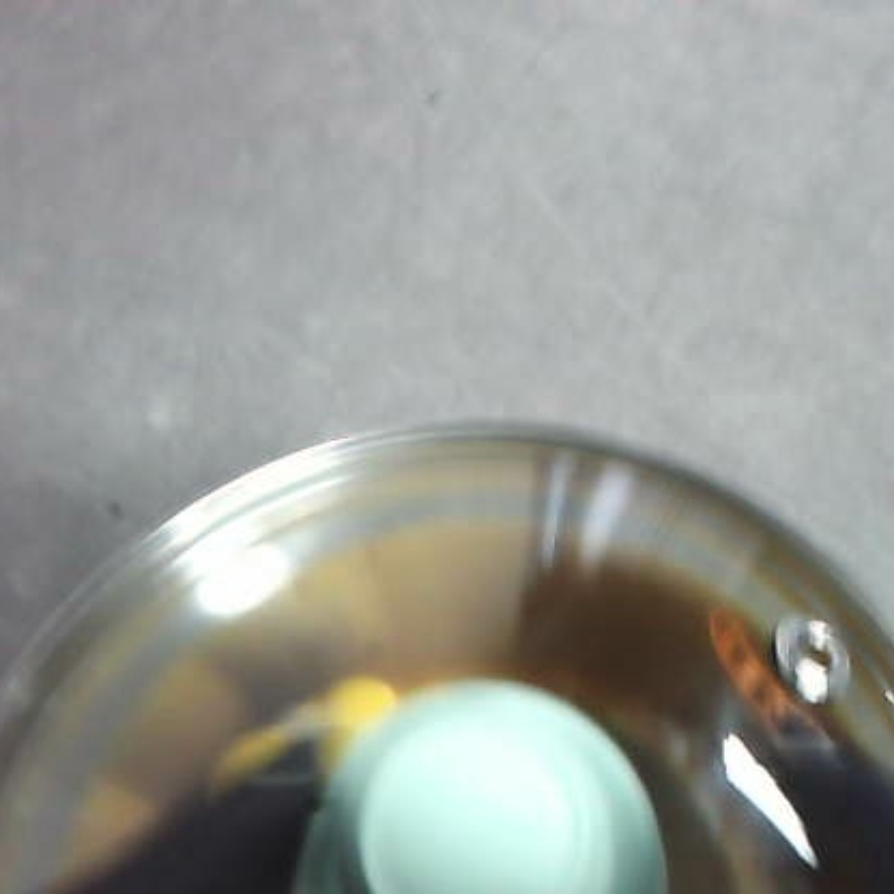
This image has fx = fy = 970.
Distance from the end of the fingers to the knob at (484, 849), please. 20 millimeters
